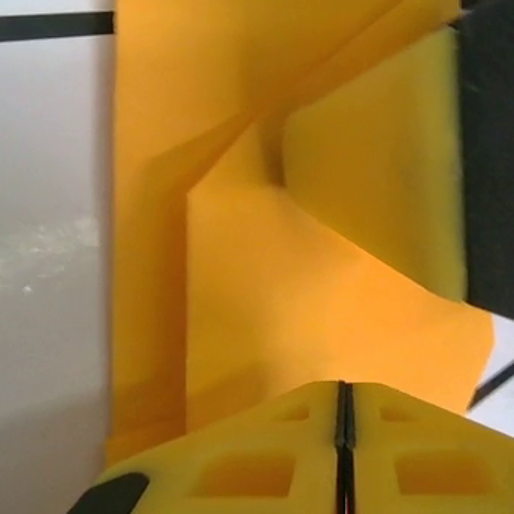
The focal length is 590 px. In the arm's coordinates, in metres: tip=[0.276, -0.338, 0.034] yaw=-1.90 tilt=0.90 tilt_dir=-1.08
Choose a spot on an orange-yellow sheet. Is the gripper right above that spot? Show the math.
Orange-yellow sheet: pixel (248, 12)
Going straight down, the gripper lands at: (268, 390)
Error right in the picture ≈ -0.006 m
Error up in the picture ≈ 0.073 m
Picture right, in the arm's axes = (cos(yaw), sin(yaw)) = (cos(-1.90), sin(-1.90)) = (-0.323, -0.946)
Picture up, in the arm's axes = (-sin(yaw), cos(yaw)) = (0.946, -0.323)
Move = error right * picture right + error up * picture up = -0.006 * (-0.323, -0.946) + 0.073 * (0.946, -0.323) = (0.071, -0.018) m
New position = tip + move = (0.276, -0.338) + (0.071, -0.018) = (0.347, -0.356) m
Distance to move = sqrt(0.071^2 + (-0.018)^2) = 0.073 m
Lined up (within 0.02 m)? 0.073 >= 0.02, so no
